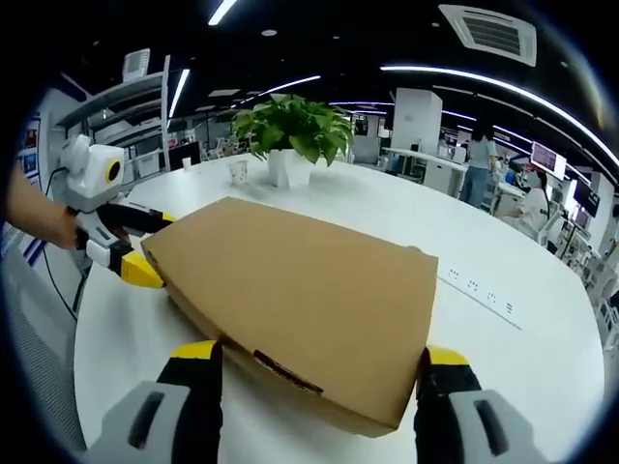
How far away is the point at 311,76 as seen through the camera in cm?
376.6

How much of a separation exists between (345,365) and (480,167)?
99.03 inches

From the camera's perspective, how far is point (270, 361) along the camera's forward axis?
3.44 inches

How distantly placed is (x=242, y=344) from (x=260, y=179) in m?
0.73

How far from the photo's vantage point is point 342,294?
0.12m

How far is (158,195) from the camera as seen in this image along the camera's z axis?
630 mm

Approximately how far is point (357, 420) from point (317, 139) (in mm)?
601

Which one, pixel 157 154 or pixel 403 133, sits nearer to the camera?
pixel 157 154

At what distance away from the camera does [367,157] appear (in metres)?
3.30

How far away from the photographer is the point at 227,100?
15.069 ft

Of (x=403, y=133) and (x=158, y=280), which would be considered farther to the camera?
(x=403, y=133)

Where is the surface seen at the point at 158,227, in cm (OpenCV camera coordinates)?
(-21.6, -3.2, 21.2)

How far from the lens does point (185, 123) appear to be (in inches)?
176.91

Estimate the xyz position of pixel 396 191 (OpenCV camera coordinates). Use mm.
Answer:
(273, -208, 661)

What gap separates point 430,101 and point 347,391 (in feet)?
18.98

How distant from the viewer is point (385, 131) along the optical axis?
4.89 metres

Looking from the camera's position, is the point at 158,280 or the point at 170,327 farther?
the point at 170,327

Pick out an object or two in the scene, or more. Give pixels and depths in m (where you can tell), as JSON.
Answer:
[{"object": "cup", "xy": [238, 172], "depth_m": 0.644}, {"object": "box", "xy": [309, 280], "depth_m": 0.135}, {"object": "plant", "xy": [290, 145]}]
